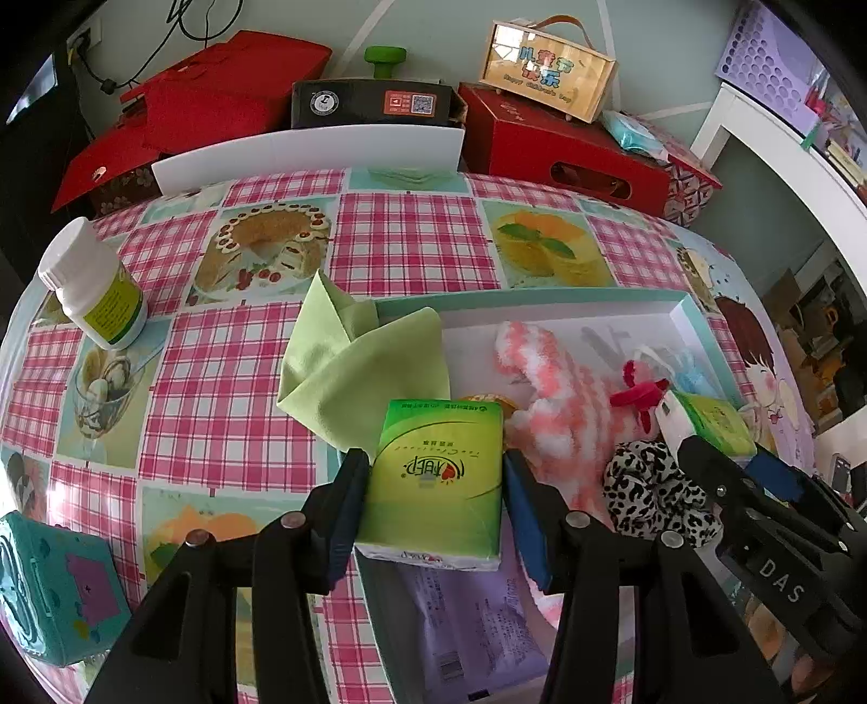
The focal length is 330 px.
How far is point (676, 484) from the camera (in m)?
0.14
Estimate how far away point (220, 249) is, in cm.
22.4
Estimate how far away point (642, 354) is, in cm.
20.0
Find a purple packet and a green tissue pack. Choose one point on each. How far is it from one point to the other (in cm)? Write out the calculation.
Purple packet: pixel (480, 649), depth ≈ 11.3 cm
Green tissue pack: pixel (432, 502), depth ≈ 10.0 cm
Gap across the image ≈ 8.9 cm
Depth gap = 11.3 - 10.0 = 1.3 cm
Total distance = √(gap across the image² + depth gap²) = √(8.9² + 1.3²) = 9.0 cm
